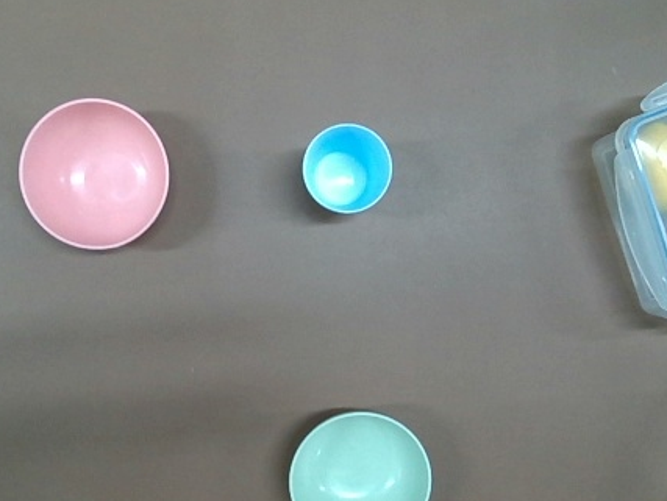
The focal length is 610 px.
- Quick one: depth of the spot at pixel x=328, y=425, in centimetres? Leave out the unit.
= 59.3
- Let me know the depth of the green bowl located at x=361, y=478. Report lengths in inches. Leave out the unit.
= 23.8
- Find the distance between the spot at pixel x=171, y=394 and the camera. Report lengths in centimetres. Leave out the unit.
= 59.8
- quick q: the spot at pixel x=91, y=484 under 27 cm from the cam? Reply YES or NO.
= NO
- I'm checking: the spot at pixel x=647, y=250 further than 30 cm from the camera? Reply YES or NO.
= YES
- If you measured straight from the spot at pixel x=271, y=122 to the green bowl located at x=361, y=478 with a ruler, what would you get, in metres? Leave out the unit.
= 0.369
